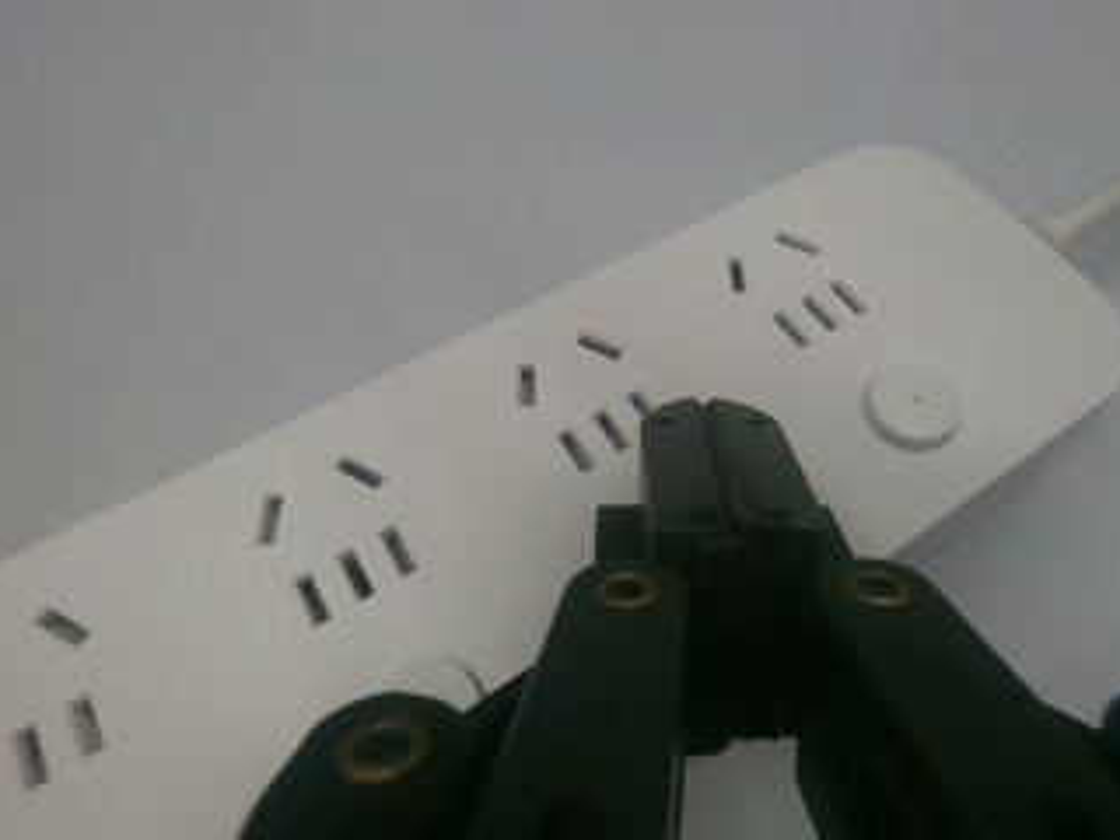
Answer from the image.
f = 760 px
1. If the power strip were picked up and set down at the round button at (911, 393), which way would it have moved across the image: left or right?
right
2. Direction in the image for moving the round button to the power strip? Answer up or down.
down
3. Is the width of the round button smaller than 1 inch? (yes/no)
Yes
